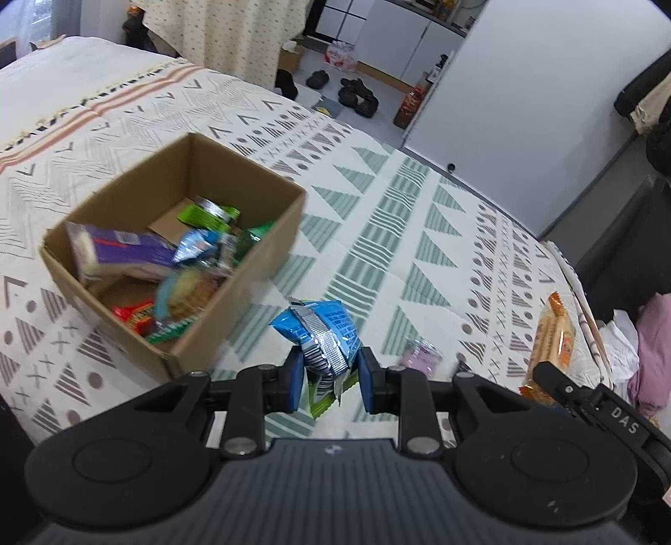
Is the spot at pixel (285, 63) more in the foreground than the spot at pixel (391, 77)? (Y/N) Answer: Y.
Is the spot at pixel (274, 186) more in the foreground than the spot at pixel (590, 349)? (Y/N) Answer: Y.
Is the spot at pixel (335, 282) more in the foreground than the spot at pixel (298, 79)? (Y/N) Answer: Y.
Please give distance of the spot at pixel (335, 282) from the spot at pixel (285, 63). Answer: About 1.93 m.
